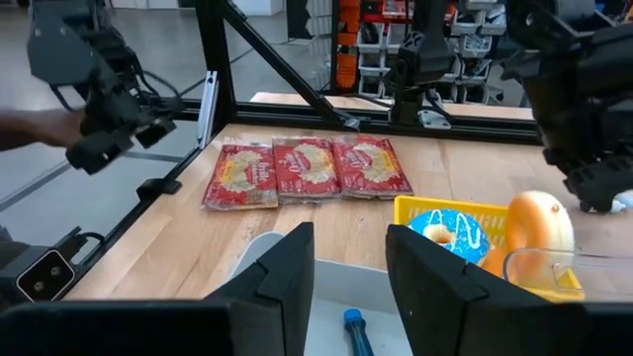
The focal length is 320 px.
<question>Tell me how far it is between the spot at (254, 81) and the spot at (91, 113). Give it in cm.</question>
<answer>It comes to 293.5 cm.</answer>
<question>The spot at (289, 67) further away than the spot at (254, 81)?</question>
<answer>no</answer>
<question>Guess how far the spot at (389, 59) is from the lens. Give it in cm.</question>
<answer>Around 201.2 cm.</answer>
